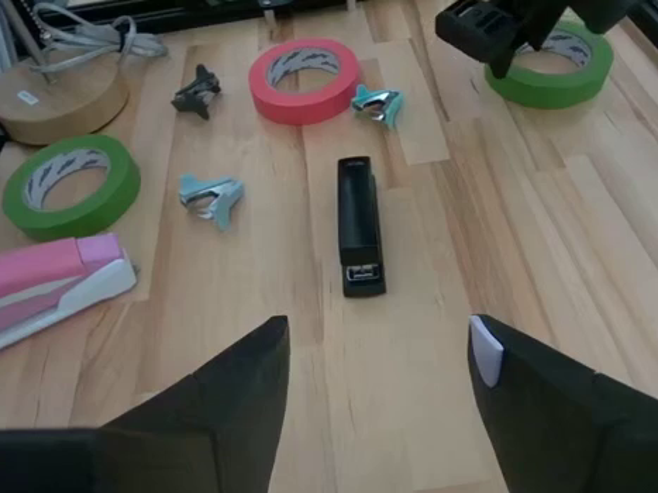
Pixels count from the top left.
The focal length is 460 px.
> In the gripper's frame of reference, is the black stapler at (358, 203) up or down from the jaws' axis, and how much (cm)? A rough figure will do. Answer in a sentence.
Shift 3 centimeters down.
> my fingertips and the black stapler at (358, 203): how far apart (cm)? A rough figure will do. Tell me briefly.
Close to 25 centimeters.
